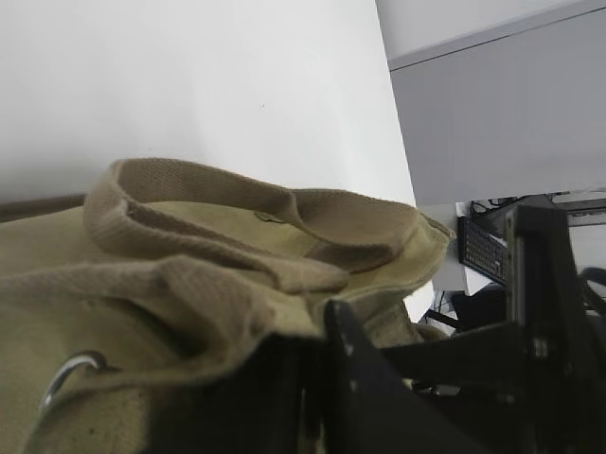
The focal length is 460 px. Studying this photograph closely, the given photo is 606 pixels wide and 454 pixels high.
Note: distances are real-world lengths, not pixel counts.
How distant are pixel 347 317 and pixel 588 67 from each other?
1.442m

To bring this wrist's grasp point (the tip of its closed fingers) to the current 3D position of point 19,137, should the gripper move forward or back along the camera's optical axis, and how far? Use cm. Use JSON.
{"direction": "forward", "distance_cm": 14.2}

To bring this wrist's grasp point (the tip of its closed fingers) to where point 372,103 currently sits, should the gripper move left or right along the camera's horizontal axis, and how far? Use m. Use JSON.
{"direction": "right", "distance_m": 0.093}

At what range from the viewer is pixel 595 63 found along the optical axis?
4.111 feet

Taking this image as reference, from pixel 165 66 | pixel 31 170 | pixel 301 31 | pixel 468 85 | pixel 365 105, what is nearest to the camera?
pixel 31 170

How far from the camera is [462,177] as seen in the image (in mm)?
1490

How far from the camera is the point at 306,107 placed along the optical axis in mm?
503

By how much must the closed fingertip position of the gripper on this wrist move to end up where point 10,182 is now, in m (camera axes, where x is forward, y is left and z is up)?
(0.136, 0.162, 0.051)

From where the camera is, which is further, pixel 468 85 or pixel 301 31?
pixel 468 85

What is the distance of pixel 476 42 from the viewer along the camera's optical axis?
4.758 feet

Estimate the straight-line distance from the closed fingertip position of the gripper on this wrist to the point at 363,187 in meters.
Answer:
0.478

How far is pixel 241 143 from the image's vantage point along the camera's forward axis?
41.4 cm

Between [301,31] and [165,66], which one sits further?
[301,31]

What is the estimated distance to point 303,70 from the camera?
505mm

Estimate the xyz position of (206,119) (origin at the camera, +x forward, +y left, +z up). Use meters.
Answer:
(0.382, 0.078, 0.075)

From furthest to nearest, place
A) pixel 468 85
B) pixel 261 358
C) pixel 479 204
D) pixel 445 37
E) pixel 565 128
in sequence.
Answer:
pixel 479 204 > pixel 468 85 > pixel 565 128 > pixel 445 37 > pixel 261 358

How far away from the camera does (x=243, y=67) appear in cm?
42.6

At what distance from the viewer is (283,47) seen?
480 millimetres

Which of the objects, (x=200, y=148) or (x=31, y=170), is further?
(x=200, y=148)

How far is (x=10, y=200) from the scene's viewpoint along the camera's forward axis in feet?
0.838

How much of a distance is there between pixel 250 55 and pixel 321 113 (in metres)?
0.120

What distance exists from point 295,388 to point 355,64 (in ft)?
1.890

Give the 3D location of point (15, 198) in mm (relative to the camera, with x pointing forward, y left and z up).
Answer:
(258, 157, 7)

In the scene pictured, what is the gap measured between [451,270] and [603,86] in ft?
2.322

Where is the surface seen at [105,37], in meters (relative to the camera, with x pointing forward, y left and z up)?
(0.313, 0.131, 0.116)

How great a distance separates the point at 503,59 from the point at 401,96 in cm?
33.5

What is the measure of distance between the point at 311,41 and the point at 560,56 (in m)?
1.079
